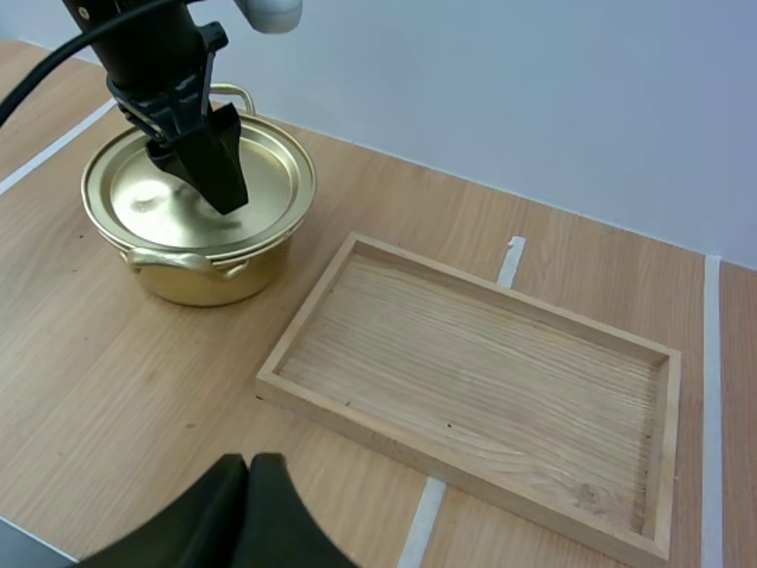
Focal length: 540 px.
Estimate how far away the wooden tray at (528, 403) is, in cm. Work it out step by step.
Real size ≈ 25.9 cm
Edge pixels: (306, 302), (673, 467)
Size in the image = √((673 - 306)² + (467 - 302)²) = 402 px
Depth = focal length · real size / size in the image = 540 · 25.9 / 402 = 34.8 cm
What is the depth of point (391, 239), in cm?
47.7
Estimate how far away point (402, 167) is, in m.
0.541
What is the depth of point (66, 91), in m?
0.594
